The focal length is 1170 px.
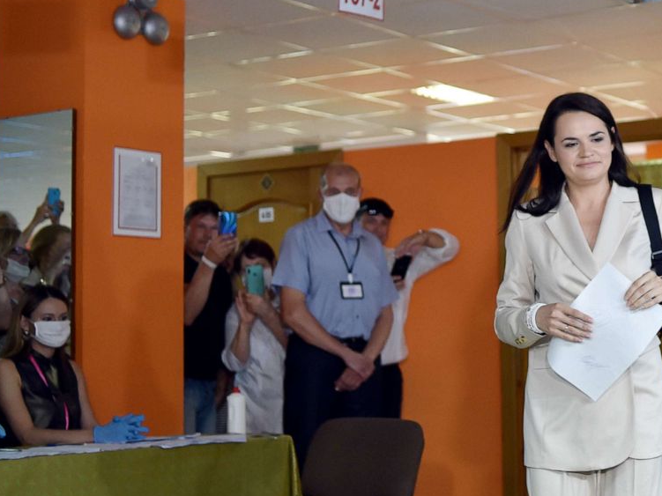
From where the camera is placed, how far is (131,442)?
4.14m

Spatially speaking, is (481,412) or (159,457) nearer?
(159,457)

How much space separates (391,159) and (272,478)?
100 inches

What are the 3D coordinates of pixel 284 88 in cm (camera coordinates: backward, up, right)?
(-953, 130, -38)

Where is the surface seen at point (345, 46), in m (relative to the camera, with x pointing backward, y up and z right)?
(-7.88, 1.37, 0.10)

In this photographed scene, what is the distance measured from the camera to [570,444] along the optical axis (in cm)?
257

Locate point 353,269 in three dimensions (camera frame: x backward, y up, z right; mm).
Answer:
(-5696, -103, 108)

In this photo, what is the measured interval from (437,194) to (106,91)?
6.01 ft

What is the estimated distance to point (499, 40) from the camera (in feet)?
25.4

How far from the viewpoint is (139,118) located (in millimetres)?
5929

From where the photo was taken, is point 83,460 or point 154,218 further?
point 154,218

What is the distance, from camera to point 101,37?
5.77 m

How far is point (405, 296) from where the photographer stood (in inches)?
248

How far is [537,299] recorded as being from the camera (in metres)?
2.79

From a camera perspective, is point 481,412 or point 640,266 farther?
point 481,412

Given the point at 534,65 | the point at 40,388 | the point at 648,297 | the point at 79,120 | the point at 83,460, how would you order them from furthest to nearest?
1. the point at 534,65
2. the point at 79,120
3. the point at 40,388
4. the point at 83,460
5. the point at 648,297

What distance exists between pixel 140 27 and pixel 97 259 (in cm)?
121

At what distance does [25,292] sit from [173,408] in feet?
3.17

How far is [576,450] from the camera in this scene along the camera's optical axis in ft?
8.42

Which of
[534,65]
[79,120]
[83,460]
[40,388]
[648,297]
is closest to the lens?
[648,297]

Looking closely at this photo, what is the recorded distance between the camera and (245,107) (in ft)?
34.5

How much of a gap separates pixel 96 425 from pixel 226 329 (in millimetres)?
1629

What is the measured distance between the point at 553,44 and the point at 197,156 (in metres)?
6.99
